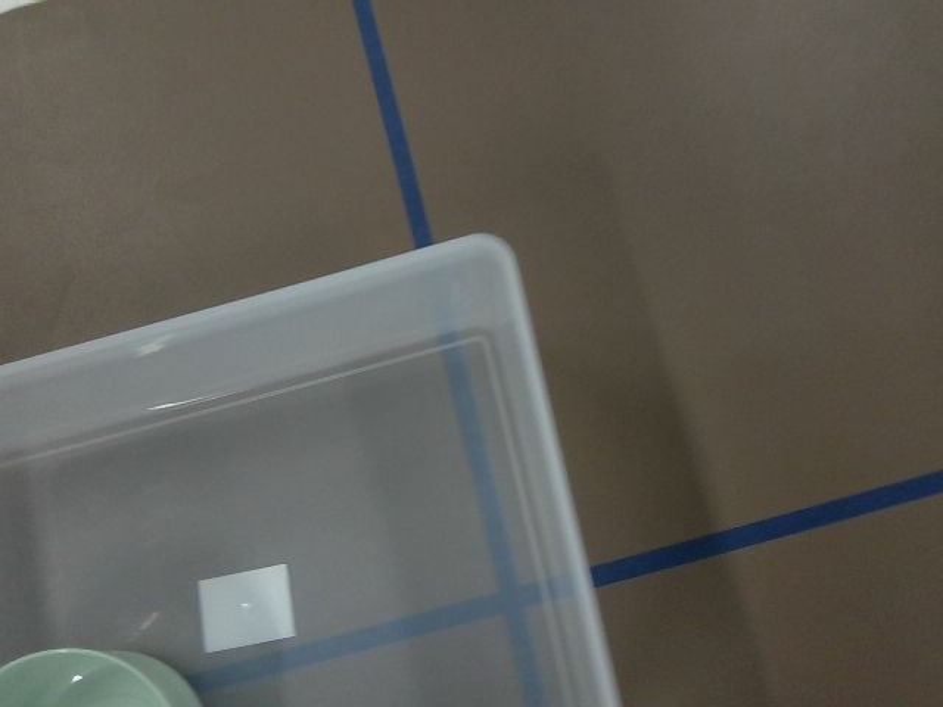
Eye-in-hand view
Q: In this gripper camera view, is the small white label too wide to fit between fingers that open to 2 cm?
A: Yes
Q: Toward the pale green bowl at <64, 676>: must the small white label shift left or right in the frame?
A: left
